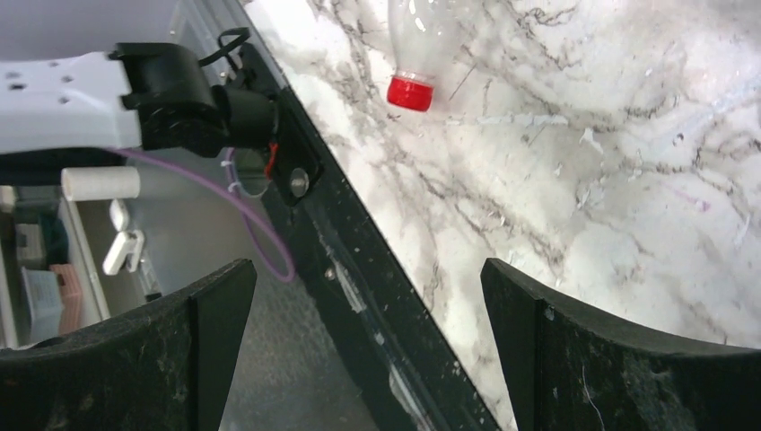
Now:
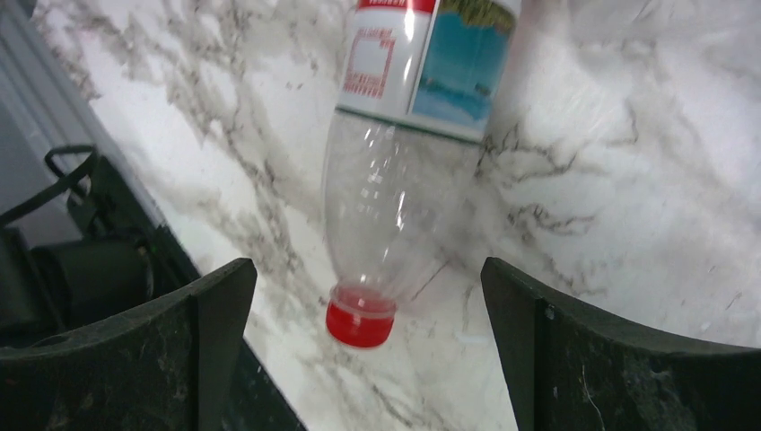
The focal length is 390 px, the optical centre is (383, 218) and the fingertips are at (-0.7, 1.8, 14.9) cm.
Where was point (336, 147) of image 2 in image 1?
out of view
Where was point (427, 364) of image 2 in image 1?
[457, 147]
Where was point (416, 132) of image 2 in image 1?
out of view
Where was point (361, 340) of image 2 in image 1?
[411, 101]
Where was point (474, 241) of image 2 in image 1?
[493, 46]
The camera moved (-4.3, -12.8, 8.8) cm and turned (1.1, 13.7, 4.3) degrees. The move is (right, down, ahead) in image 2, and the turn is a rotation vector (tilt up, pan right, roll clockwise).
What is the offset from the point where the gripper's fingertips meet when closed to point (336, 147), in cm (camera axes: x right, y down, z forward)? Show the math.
Match in image 1: out of view, so can't triangulate
Depth ≈ 15.7 cm
Right of the camera = (x - centre x) * depth / focal length = (336 - 383) * 15.7 / 390 = -1.9 cm
Down from the camera = (y - centre y) * depth / focal length = (147 - 218) * 15.7 / 390 = -2.9 cm
From the fingertips = (right, down, depth) - fingertips = (-1.9, -2.9, 15.7) - (-0.7, 1.8, 14.9) = (-1.2, -4.7, 0.8) cm
If I closed now, would that point be between the fingertips? no
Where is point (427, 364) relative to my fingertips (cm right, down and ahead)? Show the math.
Match in image 1: (457, 147)
Lens distortion: small
Without the rotation = (457, 147) rotated by (-1.1, -13.7, -4.3) degrees = (358, 154)
Shift in y = 154 - 364 = -210 px
Pixels from centre = 154 - 218 = -64 px
Depth = (focal length * move down - pixels from centre * move ahead) / shift = (390 * (-12.8) - (-64) * 8.8) / (-210) = (-4992 - (-563.2)) / (-210) = -4428.8 / (-210) = 21.1 cm
Right of the camera = (x - centre x) * depth / focal length = (427 - 383) * 21.1 / 390 = 2.4 cm
Down from the camera = (y - centre y) * depth / focal length = (364 - 218) * 21.1 / 390 = 7.9 cm
From the fingertips = (right, down, depth) - fingertips = (2.4, 7.9, 21.1) - (-0.7, 1.8, 14.9) = (3.1, 6.1, 6.2) cm
If I closed now, would that point be between the fingertips? no
